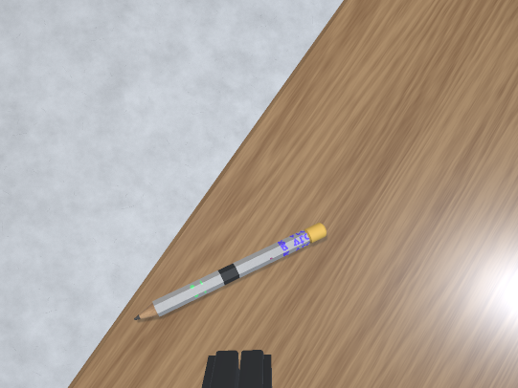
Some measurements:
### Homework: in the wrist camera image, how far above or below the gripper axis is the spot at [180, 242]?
Up: 0.3 centimeters.

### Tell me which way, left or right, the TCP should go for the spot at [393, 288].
Right.

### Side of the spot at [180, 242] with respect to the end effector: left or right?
Left.

